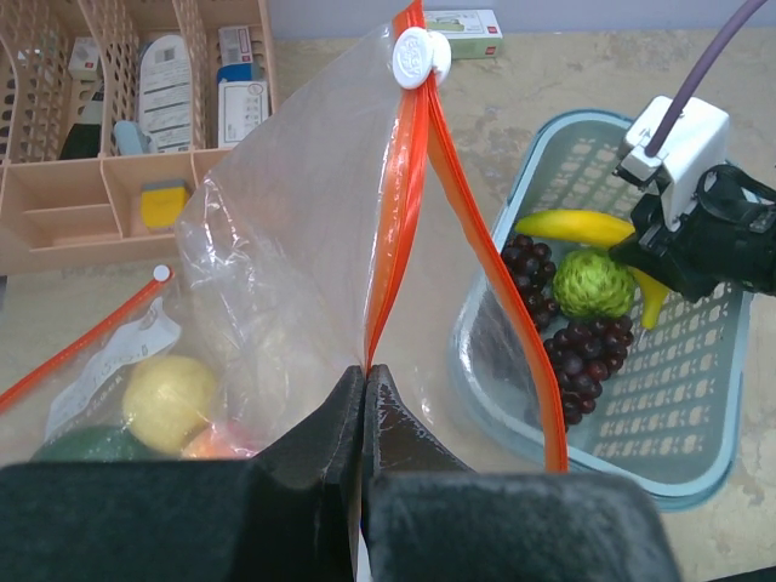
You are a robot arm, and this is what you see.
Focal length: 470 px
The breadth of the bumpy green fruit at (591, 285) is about 7.5 cm.
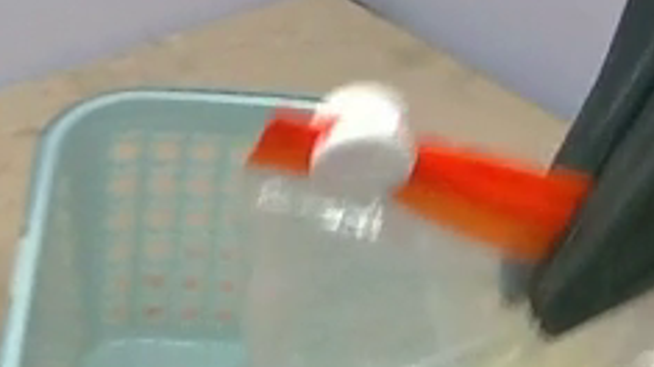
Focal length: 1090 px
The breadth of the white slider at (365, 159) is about 1.5 cm.
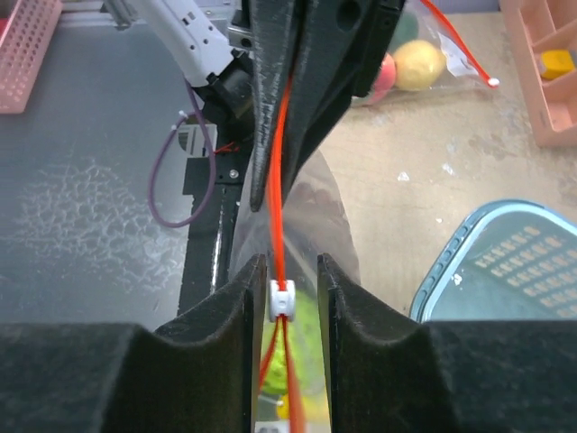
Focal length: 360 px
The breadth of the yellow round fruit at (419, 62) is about 7.7 cm.
